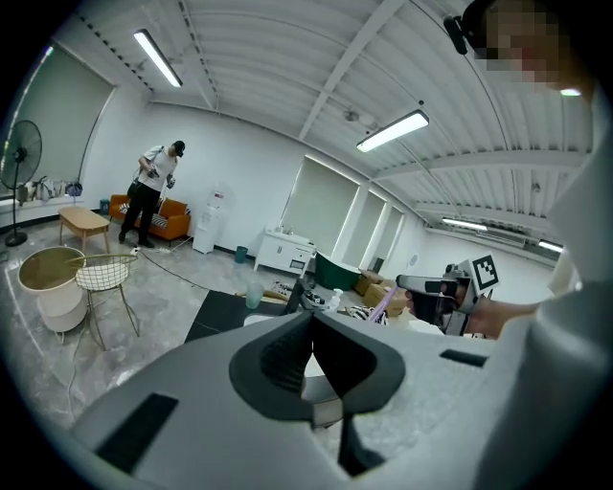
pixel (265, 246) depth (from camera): 247.1cm.
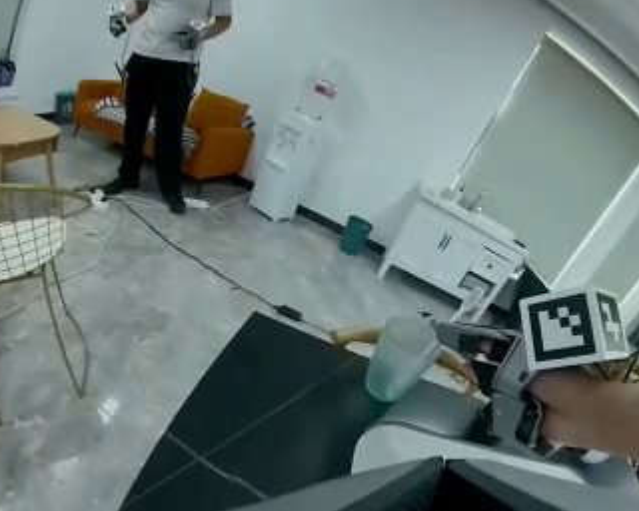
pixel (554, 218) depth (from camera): 229.0cm.
